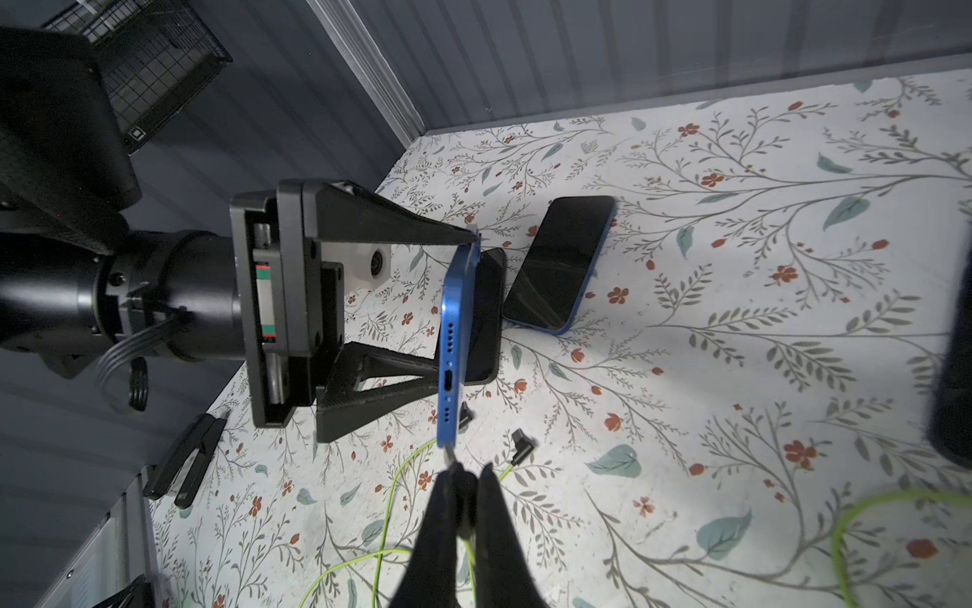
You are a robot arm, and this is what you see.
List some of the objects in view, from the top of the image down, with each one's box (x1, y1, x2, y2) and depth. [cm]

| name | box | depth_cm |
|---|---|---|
| black smartphone | [503, 196, 615, 334] | 31.9 |
| black smartphone | [464, 248, 506, 385] | 31.3 |
| black stapler | [143, 413, 227, 509] | 45.1 |

